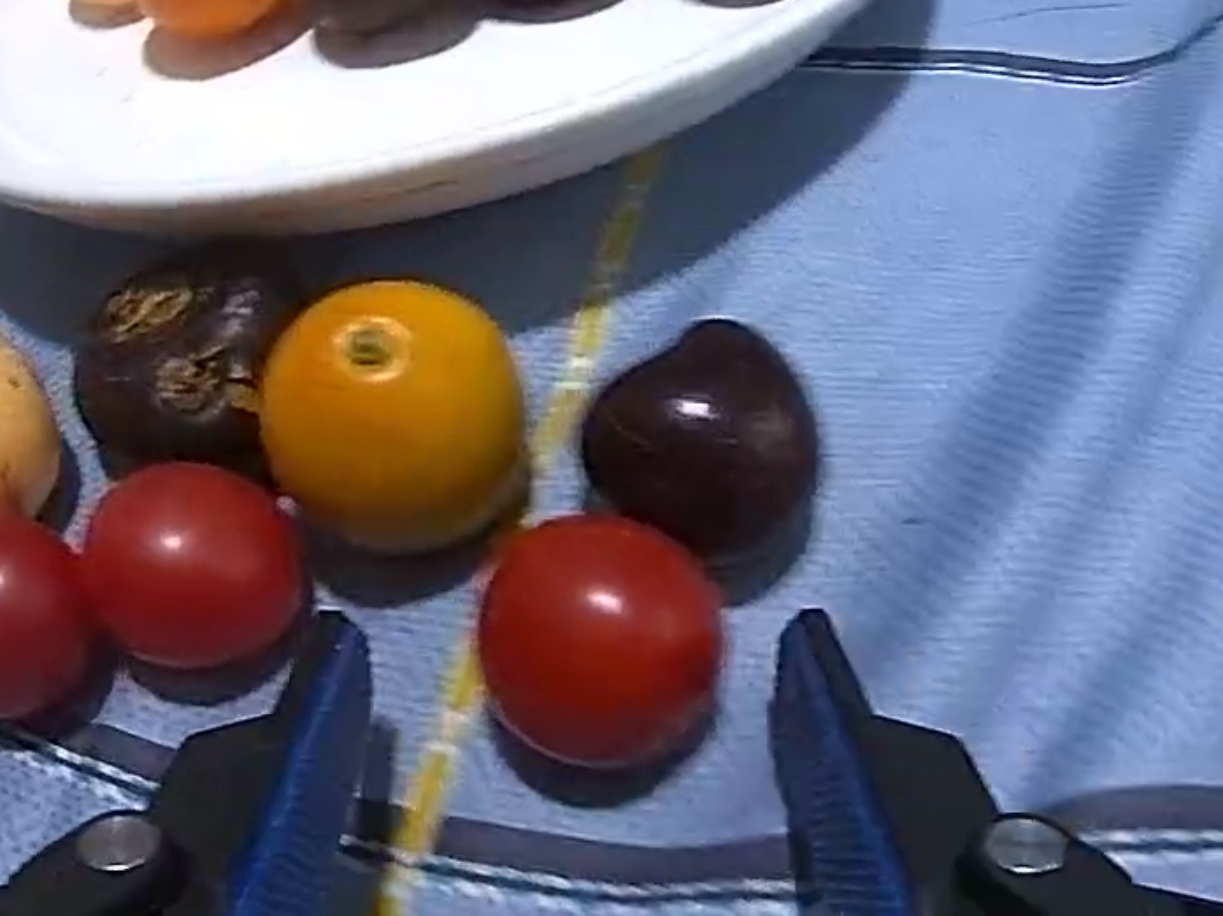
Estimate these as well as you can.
How wide do my fingers need to spread to hold the red tomato seen at (x=599, y=636)?
(a) 4.2cm
(b) 2.9cm
Answer: b
What is the distance between the camera and the red tomato seen at (x=599, y=636)?
(a) 19.9cm
(b) 11.8cm
Answer: b
